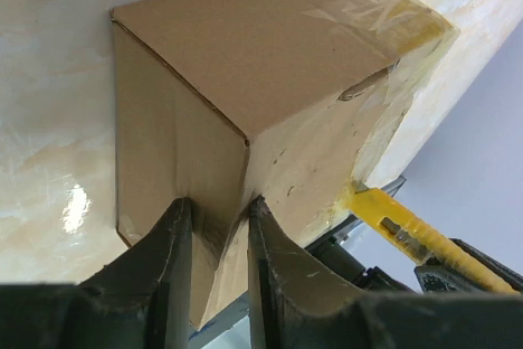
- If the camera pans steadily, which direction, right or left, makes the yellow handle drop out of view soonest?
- left
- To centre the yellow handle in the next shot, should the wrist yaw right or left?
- right
